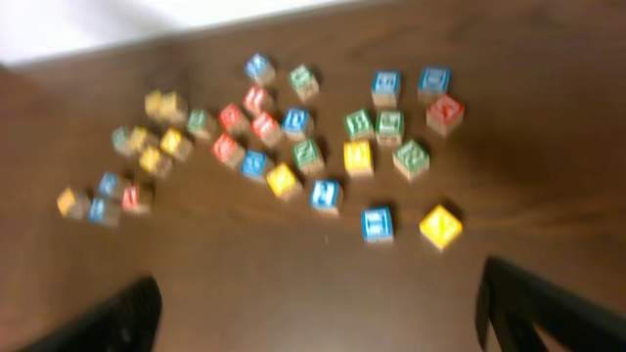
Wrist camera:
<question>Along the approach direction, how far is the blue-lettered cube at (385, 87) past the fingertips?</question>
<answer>Approximately 32.8 centimetres.</answer>
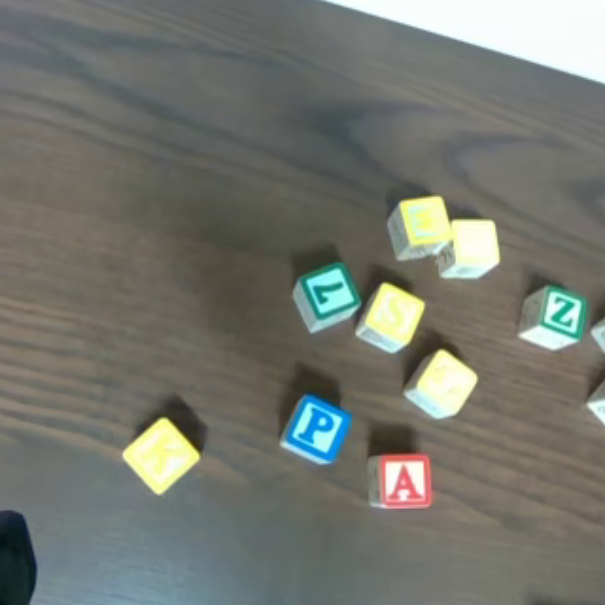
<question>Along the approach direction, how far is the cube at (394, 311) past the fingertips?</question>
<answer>Approximately 27.2 centimetres.</answer>
